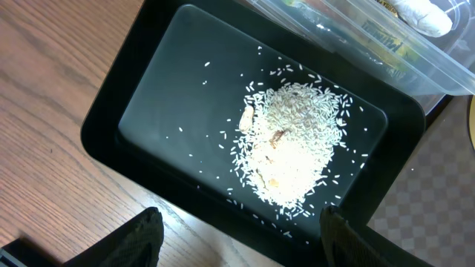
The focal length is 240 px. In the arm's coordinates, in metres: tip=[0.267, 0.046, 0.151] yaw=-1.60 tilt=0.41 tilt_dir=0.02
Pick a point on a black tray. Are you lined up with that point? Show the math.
Black tray: at (134, 139)
Spot straight below the gripper: (242, 159)
Offset right in the image ≈ -0.116 m
Offset up in the image ≈ 0.020 m
Image right, in the arm's axes = (cos(yaw), sin(yaw)) = (cos(-1.60), sin(-1.60)) = (-0.029, -1.000)
Image up, in the arm's axes = (-sin(yaw), cos(yaw)) = (1.000, -0.029)
Move = offset right · image right + offset up · image up = -0.116 · (-0.029, -1.000) + 0.020 · (1.000, -0.029) = (0.023, 0.115) m
Goal = tip + move = (0.267, 0.046) + (0.023, 0.115) = (0.290, 0.161) m
Distance to move = √(0.023² + 0.115²) = 0.117 m
Lined up (within 0.02 m)? 0.117 ≥ 0.02, so no
